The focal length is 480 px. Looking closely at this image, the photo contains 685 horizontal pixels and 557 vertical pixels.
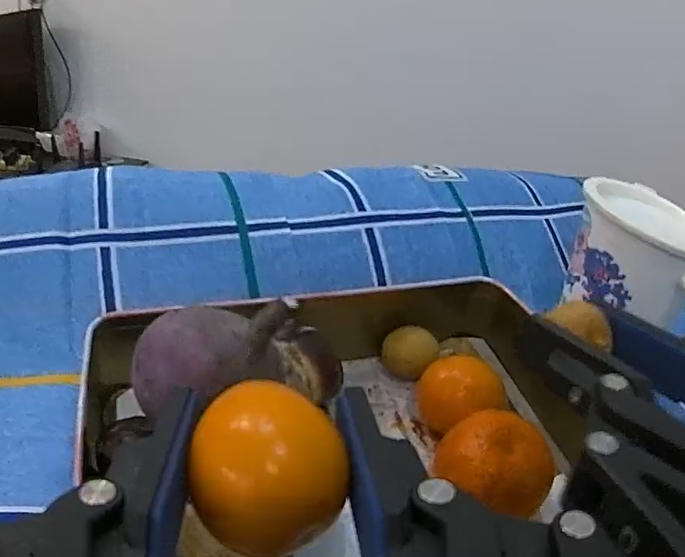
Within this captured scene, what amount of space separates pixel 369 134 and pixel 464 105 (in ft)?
0.865

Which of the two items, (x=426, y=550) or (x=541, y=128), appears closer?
(x=426, y=550)

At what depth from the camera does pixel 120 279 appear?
235mm

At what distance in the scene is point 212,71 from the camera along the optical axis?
1.256 metres

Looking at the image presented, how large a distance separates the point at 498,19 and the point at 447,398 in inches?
42.99

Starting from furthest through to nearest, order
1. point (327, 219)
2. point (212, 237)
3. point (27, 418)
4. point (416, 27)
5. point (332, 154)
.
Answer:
point (332, 154) → point (416, 27) → point (327, 219) → point (212, 237) → point (27, 418)

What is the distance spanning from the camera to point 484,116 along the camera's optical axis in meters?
1.113

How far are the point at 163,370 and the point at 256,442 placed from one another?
56 mm

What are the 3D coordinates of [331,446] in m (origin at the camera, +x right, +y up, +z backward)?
(-0.002, -0.035, -0.095)

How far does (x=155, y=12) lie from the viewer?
3.958ft

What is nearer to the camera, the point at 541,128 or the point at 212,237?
the point at 212,237

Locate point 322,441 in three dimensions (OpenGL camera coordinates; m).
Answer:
(-0.003, -0.033, -0.094)

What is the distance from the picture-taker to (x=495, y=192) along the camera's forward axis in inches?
13.57

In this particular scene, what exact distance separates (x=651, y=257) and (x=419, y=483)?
212mm

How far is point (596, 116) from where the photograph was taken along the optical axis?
3.345 ft

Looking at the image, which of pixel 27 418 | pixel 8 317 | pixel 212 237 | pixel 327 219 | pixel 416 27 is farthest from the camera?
pixel 416 27

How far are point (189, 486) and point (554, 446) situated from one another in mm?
185

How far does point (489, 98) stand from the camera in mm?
1089

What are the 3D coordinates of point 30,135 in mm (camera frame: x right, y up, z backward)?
(-1053, 504, -1335)

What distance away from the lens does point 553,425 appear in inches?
8.35

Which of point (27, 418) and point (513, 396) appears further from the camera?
point (513, 396)

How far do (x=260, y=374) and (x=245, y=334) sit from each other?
0.042 ft

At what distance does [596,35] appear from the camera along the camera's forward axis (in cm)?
92.7
